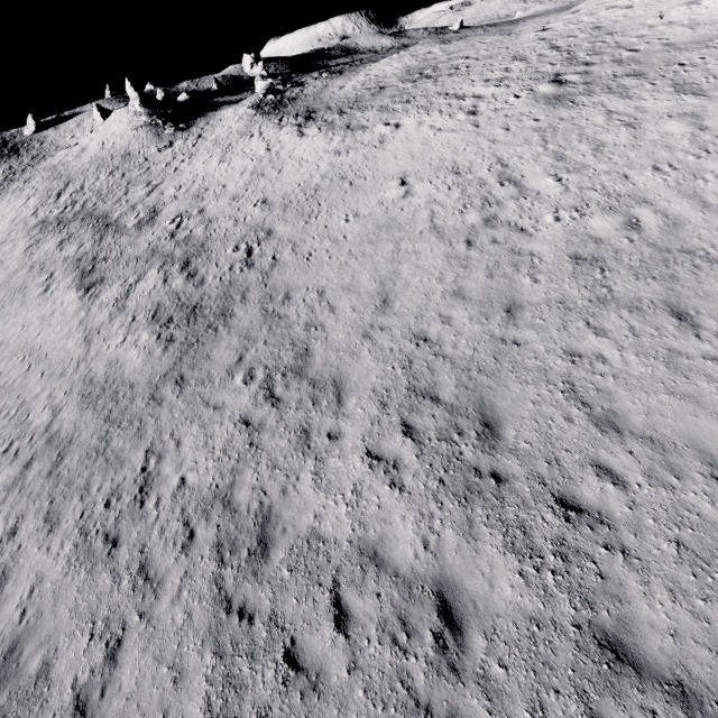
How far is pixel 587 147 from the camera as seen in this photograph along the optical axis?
15312 millimetres

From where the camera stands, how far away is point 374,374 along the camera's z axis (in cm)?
1057

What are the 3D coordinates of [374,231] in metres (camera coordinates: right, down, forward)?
(0.67, -5.59, 15.77)

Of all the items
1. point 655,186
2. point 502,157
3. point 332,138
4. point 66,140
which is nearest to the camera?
point 655,186

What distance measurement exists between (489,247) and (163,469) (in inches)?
510

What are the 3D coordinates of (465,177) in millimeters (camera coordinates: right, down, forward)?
(4933, -8430, 16703)

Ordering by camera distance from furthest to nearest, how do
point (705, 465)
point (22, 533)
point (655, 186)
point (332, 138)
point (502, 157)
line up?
point (332, 138) > point (502, 157) > point (655, 186) > point (22, 533) > point (705, 465)

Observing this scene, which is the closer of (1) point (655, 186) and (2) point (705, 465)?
(2) point (705, 465)

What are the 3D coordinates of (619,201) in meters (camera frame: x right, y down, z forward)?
(9.25, -5.59, 12.73)

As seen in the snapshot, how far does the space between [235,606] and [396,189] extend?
17.5 m

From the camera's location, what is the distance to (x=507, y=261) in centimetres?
1248

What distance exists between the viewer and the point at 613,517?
6.68m

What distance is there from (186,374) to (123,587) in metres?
6.52

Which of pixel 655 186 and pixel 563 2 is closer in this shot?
pixel 655 186

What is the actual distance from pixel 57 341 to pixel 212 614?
15.2m

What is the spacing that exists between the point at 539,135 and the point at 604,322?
12314 mm

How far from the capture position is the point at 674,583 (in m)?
5.82

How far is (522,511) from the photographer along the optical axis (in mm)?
7148

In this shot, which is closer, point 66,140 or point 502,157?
point 502,157

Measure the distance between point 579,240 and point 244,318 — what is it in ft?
40.4

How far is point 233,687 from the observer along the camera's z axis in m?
6.26

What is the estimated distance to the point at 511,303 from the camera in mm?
11188

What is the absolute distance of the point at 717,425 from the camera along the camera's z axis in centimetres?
732
